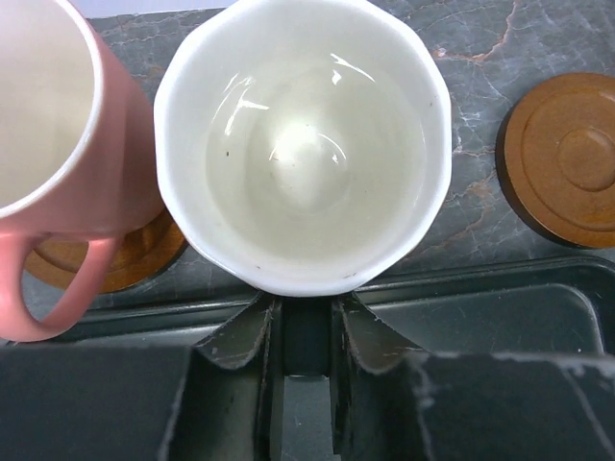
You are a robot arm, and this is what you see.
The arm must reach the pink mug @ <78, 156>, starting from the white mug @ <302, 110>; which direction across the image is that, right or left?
left
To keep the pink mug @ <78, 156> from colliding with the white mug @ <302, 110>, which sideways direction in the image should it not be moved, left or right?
right
